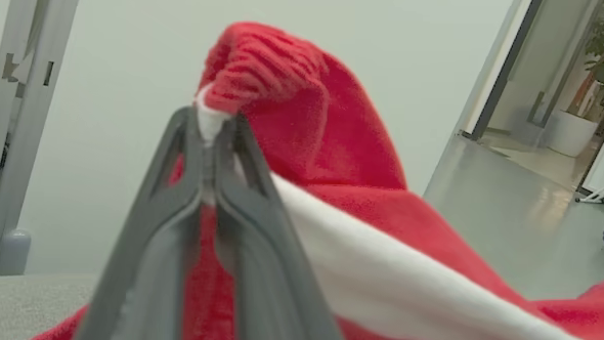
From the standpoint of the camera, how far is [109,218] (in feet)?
2.544

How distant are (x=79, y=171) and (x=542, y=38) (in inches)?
182.42

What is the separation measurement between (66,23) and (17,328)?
1.277 feet

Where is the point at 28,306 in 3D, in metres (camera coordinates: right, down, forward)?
(-0.229, 0.119, 0.402)

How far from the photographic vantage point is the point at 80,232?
0.756 metres

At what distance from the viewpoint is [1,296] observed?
402 mm

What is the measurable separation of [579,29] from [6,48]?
4.777 meters

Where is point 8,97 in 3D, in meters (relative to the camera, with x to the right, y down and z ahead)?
(-0.379, -0.090, 0.584)

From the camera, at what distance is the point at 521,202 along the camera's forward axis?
3354mm

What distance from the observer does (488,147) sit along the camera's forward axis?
14.996 ft

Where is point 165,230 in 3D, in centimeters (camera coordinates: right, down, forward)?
(-2.0, 0.9, 7.2)

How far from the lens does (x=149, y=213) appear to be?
0.247ft

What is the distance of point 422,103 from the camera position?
1.143 metres

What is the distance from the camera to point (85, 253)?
30.67 inches

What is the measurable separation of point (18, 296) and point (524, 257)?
2.407 meters

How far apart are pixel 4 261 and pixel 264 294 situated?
0.777m

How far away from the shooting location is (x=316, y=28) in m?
0.852
